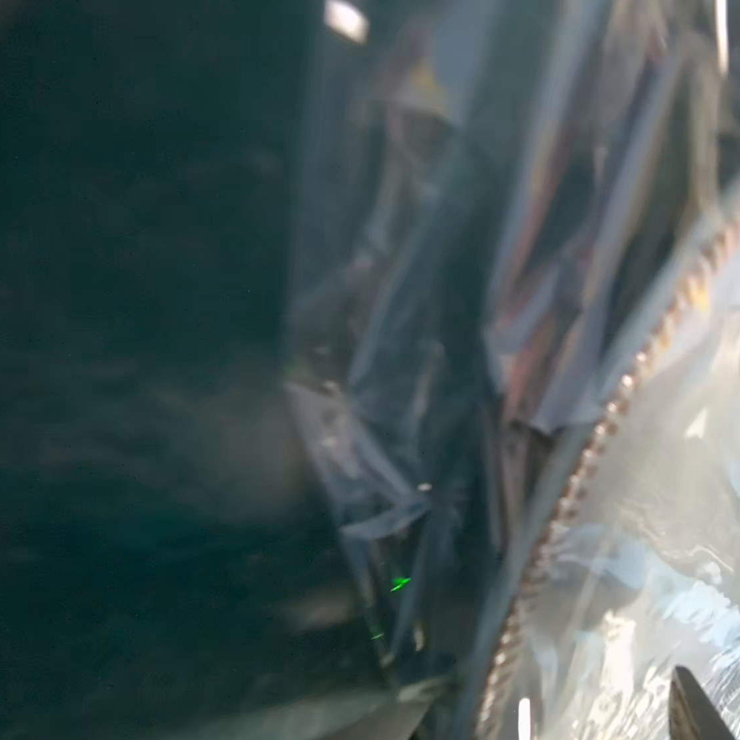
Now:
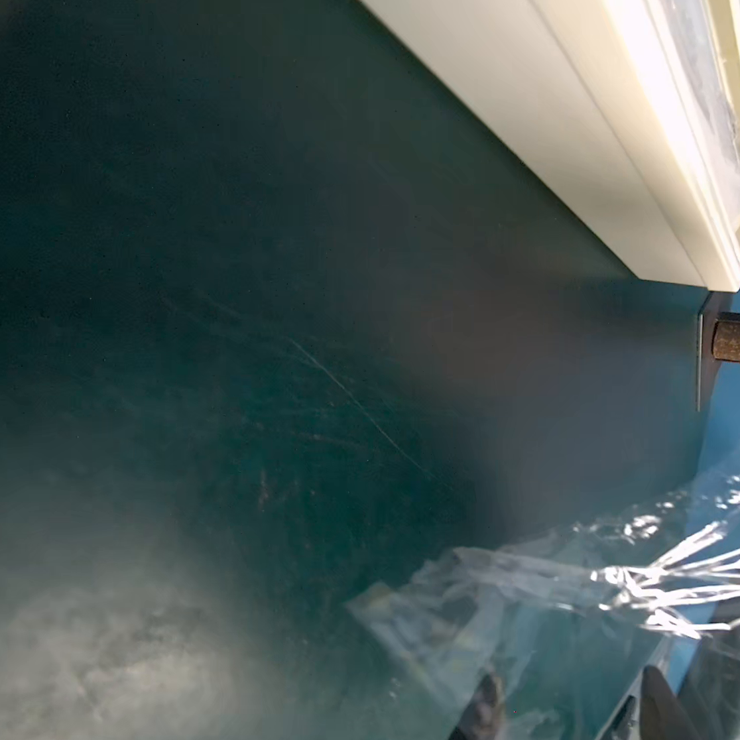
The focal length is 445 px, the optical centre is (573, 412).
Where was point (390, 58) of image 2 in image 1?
out of view
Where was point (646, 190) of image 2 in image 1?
out of view
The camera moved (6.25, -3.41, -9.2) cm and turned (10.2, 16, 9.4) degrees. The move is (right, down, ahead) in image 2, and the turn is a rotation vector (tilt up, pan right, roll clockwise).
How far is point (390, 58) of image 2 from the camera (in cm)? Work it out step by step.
In image 1: out of view, so can't triangulate
Depth ≈ 13.8 cm
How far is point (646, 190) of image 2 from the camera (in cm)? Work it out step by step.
In image 1: out of view, so can't triangulate
Depth ≈ 19.4 cm
